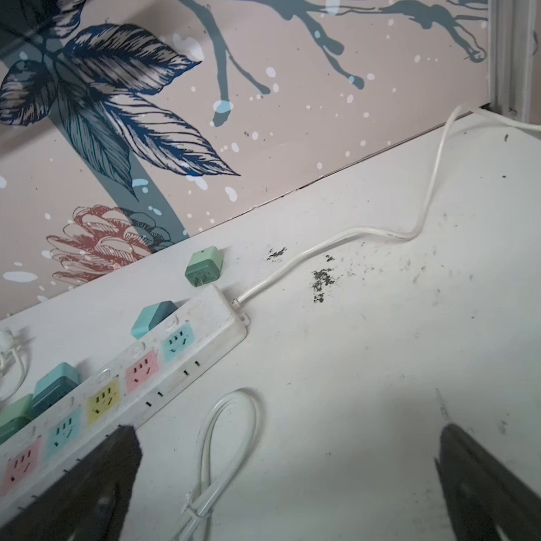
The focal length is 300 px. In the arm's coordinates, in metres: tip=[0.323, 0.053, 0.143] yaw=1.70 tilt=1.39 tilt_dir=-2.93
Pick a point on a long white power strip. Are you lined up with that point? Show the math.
Long white power strip: at (213, 323)
Spot straight below the gripper: below the picture
Error right in the picture ≈ -0.119 m
Error up in the picture ≈ 0.167 m
Picture right, in the arm's axes = (cos(yaw), sin(yaw)) = (cos(1.70), sin(1.70)) = (-0.129, 0.992)
Picture up, in the arm's axes = (-sin(yaw), cos(yaw)) = (-0.992, -0.129)
Move = error right * picture right + error up * picture up = -0.119 * (-0.129, 0.992) + 0.167 * (-0.992, -0.129) = (-0.150, -0.140) m
Goal = tip + move = (0.323, 0.053) + (-0.150, -0.140) = (0.173, -0.087) m
Distance to move = sqrt((-0.150)^2 + (-0.140)^2) = 0.205 m
Lined up (within 0.02 m)? 0.205 >= 0.02, so no
